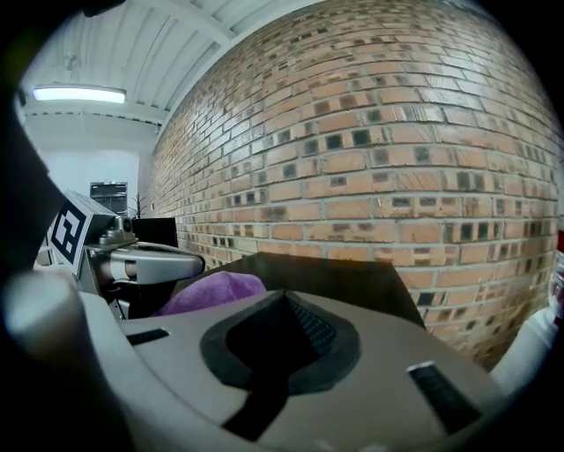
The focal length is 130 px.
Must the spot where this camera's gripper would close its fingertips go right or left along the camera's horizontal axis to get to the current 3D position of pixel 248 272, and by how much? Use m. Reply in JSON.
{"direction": "left", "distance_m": 0.073}

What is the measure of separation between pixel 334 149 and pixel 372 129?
115 mm

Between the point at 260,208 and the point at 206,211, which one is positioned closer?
the point at 260,208

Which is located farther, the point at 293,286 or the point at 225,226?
the point at 225,226

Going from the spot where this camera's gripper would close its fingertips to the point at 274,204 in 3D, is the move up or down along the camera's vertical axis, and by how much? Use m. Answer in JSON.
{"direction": "up", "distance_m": 0.112}

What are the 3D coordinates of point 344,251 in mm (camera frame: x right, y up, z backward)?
(163, -77, -332)

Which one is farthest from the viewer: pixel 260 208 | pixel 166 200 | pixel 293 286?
pixel 166 200

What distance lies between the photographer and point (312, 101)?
0.324m

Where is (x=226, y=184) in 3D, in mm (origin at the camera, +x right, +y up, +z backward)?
(-247, 168, -546)

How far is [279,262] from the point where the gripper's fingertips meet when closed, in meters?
0.250

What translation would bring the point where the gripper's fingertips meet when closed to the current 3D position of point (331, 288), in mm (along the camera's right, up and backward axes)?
(93, -64, -107)

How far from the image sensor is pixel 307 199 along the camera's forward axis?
0.370m

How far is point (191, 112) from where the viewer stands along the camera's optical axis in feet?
2.457

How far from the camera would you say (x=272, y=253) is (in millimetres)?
429

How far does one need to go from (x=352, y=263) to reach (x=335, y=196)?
177mm

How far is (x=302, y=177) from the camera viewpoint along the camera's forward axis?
371 millimetres

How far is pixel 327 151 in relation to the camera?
1.074ft

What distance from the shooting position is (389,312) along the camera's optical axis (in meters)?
0.127

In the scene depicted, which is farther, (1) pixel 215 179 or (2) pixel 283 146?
(1) pixel 215 179

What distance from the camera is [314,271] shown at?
285mm

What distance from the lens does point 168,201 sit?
1053mm

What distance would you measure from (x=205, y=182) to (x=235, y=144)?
0.919 ft

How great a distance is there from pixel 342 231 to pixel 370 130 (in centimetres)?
27.7

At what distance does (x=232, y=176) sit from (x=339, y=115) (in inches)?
17.72

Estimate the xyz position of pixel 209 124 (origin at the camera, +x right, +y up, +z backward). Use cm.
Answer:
(-42.6, 56.2, -60.6)

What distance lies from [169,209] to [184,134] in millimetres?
700

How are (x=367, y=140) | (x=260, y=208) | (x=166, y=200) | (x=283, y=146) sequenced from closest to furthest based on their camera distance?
(x=367, y=140), (x=283, y=146), (x=260, y=208), (x=166, y=200)
